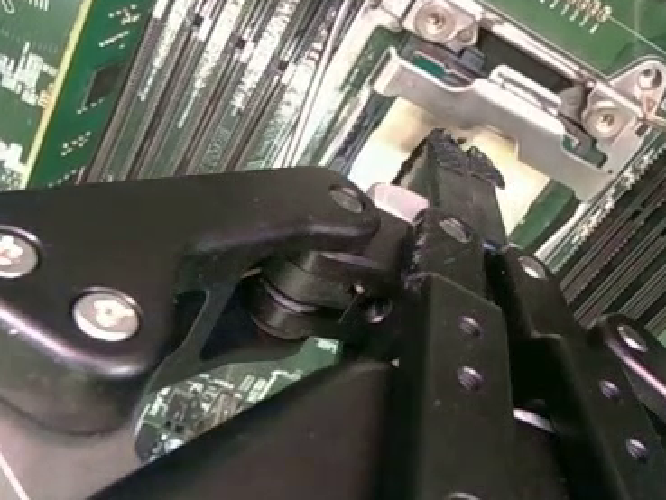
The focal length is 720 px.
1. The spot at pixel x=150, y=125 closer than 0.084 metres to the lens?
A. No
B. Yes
A.
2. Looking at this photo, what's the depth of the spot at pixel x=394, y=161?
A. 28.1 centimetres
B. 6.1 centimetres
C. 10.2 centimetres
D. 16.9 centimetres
D.
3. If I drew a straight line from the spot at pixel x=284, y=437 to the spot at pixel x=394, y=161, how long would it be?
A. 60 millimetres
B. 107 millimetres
B.
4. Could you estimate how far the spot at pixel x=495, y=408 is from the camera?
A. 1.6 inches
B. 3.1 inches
B.
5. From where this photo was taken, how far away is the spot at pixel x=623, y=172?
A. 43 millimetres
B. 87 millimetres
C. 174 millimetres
C.
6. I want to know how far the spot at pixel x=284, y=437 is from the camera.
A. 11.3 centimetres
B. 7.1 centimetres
B.
